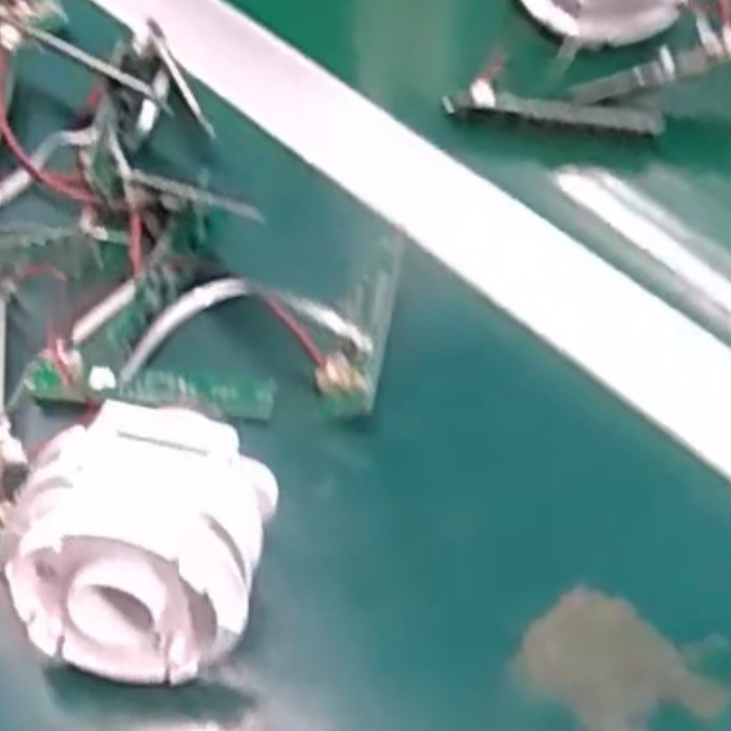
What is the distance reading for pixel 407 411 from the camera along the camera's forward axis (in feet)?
1.379

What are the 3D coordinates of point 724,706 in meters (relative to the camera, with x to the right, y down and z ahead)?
(0.105, 0.100, 0.356)

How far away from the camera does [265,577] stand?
1.284 feet

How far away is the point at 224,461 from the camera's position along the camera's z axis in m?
0.353

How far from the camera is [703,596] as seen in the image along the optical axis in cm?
37.4

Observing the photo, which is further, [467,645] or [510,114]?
[510,114]

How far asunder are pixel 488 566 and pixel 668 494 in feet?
0.203

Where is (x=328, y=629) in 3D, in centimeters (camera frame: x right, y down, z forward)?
(-1.2, 8.4, 38.3)

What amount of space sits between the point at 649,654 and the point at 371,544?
0.094 meters

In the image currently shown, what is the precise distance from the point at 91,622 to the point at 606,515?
16.4 centimetres

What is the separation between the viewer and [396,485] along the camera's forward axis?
40.8 cm

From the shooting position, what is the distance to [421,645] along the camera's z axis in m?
0.374

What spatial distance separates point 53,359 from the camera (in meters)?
0.427

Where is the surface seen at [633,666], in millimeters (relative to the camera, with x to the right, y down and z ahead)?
(80, 90, 363)

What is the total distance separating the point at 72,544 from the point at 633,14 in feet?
1.055

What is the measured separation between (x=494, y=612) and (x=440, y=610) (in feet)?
0.055

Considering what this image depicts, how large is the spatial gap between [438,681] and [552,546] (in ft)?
0.185

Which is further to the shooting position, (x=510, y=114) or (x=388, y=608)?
(x=510, y=114)

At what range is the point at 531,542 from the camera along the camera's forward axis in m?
0.387

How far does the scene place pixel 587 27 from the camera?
51.8 centimetres
